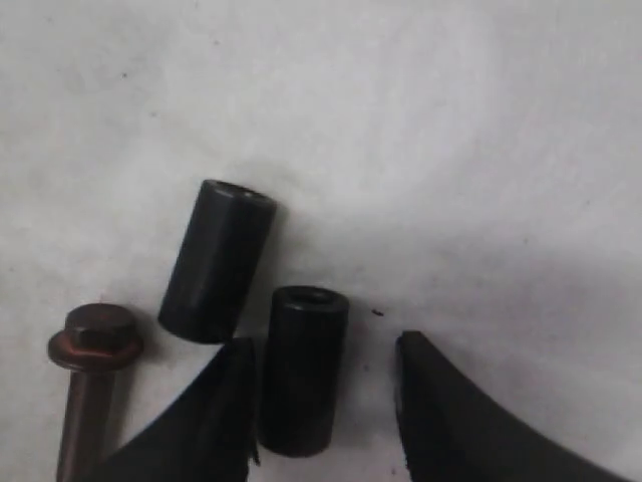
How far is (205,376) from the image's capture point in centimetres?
9.7

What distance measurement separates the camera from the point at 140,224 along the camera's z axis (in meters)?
0.12

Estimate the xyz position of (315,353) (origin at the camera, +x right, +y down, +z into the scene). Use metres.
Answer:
(-0.002, 0.028, 0.104)

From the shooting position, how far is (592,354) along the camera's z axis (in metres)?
0.12

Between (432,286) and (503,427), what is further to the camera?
(432,286)

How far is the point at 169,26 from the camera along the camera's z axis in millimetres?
115

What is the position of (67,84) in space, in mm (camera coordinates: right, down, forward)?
(-61, -32, 119)

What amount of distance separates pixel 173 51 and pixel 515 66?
7.8cm

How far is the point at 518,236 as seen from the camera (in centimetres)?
11.5

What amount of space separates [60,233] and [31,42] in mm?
46

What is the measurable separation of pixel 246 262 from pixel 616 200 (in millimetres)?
84

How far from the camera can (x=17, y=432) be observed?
132 millimetres

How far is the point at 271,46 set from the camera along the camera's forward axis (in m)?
0.11

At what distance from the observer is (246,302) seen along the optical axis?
122 mm

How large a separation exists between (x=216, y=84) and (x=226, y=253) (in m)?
0.04

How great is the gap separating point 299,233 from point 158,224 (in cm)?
3.5

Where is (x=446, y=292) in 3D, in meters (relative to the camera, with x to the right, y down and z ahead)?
(0.029, 0.017, 0.118)

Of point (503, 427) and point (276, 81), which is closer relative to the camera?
point (503, 427)

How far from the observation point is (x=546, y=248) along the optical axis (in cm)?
11.4

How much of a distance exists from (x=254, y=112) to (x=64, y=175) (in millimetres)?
50
